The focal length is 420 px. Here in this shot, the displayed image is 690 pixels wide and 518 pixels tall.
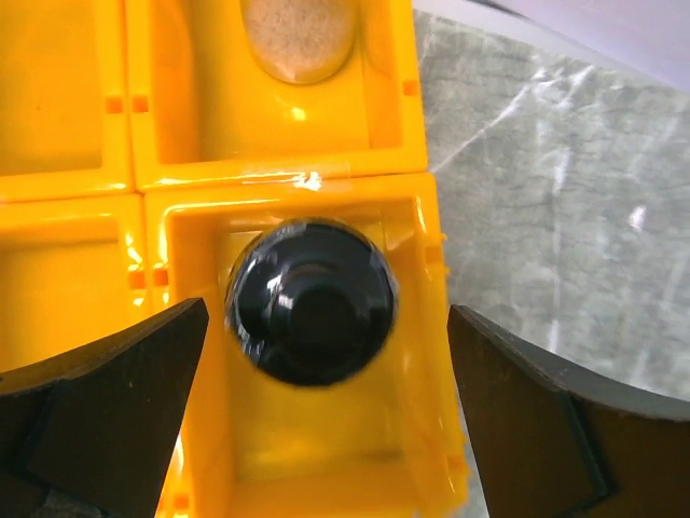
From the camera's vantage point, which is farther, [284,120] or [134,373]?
[284,120]

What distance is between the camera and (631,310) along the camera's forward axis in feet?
0.878

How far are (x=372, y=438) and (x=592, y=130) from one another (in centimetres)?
23.8

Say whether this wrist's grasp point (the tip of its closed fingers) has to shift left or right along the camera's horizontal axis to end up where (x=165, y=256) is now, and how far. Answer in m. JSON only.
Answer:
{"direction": "left", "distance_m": 0.065}

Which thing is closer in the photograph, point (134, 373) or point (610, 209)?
point (134, 373)

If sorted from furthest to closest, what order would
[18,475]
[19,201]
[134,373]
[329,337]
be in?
[19,201] → [329,337] → [134,373] → [18,475]

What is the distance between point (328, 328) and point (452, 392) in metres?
0.085

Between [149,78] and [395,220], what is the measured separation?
122 millimetres

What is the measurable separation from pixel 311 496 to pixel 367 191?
6.34 inches

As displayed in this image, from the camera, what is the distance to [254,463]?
0.787 feet

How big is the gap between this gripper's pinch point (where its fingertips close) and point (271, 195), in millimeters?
54

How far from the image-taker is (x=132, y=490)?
9.9cm

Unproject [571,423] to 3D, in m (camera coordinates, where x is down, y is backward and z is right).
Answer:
(0.026, -0.068, 0.037)

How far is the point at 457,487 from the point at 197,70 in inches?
10.05

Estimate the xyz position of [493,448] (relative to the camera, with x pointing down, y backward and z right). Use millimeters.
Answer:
(46, -103, 37)

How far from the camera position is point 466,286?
0.847 ft

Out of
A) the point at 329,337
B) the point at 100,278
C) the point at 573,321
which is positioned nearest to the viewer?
the point at 329,337

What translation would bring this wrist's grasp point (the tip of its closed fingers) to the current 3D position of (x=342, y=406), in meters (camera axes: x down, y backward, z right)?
(0.067, -0.098, 0.005)

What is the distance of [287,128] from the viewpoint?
0.814 ft

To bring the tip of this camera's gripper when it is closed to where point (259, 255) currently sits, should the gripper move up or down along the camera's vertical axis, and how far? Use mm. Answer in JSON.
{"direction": "up", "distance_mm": 20}

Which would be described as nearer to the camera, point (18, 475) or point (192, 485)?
point (18, 475)

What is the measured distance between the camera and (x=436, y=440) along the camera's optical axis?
18.0cm

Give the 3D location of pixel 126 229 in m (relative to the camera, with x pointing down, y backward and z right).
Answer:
(-0.013, -0.165, -0.085)

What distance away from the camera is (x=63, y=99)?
0.778 ft

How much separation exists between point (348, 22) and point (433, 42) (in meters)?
0.059

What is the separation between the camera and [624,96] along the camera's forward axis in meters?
0.271

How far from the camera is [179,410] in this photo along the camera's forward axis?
127 mm
